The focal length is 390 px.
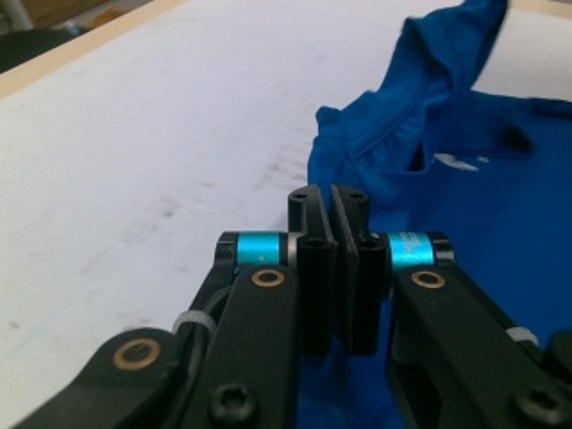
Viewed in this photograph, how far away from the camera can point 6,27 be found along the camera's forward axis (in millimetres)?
1829

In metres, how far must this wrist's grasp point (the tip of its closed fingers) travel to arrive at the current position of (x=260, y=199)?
0.137

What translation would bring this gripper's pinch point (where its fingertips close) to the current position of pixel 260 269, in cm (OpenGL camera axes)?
(-1.7, -0.9, 3.6)

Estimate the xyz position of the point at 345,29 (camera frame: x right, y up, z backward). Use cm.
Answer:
(6.2, 19.0, -39.7)

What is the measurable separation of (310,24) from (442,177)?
9.74 inches

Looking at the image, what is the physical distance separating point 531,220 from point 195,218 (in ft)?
0.654

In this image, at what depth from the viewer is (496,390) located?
0.048 meters

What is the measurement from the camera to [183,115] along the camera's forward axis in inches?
12.00

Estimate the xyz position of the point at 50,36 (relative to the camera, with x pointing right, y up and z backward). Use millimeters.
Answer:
(-549, 416, -907)

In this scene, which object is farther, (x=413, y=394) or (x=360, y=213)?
(x=360, y=213)

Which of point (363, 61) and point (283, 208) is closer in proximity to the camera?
point (283, 208)

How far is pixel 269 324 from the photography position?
0.199ft

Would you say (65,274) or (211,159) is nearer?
(65,274)

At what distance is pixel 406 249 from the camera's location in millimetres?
87

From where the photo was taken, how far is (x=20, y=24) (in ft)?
4.905

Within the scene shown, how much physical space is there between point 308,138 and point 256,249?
0.682 ft

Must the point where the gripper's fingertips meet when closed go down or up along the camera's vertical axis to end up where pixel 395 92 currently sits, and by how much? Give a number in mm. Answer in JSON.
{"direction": "up", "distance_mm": 65}

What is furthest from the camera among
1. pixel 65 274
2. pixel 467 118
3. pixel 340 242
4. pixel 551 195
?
pixel 467 118

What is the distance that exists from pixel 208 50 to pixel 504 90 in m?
0.268

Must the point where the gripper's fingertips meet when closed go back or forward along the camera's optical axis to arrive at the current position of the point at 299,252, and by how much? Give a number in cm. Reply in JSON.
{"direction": "back", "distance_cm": 3.0}

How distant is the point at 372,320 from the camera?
0.083 metres

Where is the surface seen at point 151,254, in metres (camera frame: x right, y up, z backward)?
(-0.076, -0.023, -0.219)

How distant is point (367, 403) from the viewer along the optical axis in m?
0.163

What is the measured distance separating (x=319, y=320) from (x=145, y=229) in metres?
0.173

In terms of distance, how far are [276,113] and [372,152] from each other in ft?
0.459

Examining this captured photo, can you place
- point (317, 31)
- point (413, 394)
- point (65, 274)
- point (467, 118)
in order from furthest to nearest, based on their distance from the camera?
point (317, 31) > point (467, 118) > point (65, 274) > point (413, 394)

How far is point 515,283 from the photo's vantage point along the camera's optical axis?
199 mm
